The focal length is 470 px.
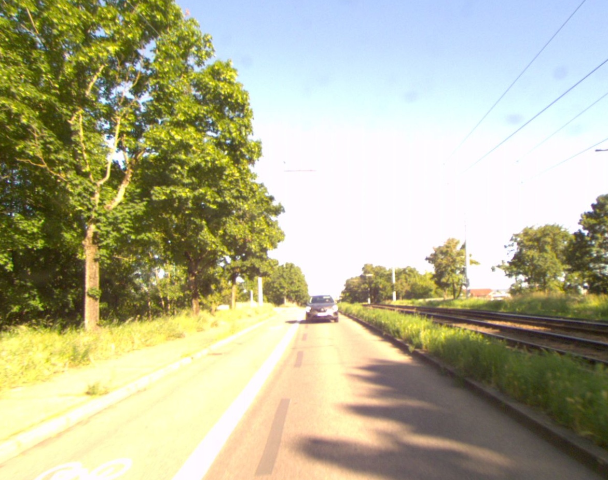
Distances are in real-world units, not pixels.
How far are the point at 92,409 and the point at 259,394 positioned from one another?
2571 millimetres

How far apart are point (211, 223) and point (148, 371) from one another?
805cm

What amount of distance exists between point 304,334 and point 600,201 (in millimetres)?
32298

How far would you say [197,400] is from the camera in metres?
7.71

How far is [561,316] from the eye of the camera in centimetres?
1926

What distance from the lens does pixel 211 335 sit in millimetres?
19058

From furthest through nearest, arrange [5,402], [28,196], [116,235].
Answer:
[28,196] → [116,235] → [5,402]

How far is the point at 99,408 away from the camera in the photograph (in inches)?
275

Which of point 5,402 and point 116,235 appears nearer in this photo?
point 5,402

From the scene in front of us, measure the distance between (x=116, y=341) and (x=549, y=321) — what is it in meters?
15.9

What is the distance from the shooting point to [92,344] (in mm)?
12661

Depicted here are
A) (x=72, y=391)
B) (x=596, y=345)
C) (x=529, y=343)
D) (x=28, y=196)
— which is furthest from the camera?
(x=28, y=196)

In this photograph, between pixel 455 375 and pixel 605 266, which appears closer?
pixel 455 375

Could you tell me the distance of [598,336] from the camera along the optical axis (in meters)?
12.4

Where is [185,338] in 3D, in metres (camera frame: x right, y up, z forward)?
(-4.34, -3.67, 17.27)

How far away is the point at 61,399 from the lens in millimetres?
7511

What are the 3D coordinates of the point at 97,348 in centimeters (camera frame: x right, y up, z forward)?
(-482, -256, 1099)

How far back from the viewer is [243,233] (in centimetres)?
2256

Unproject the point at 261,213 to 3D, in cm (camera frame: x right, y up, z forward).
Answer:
(-224, 131, 2567)

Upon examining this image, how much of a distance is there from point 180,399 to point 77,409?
5.23ft

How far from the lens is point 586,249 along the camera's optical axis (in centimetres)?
3937

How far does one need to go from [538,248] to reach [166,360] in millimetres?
49103

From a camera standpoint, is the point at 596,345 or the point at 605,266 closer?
the point at 596,345
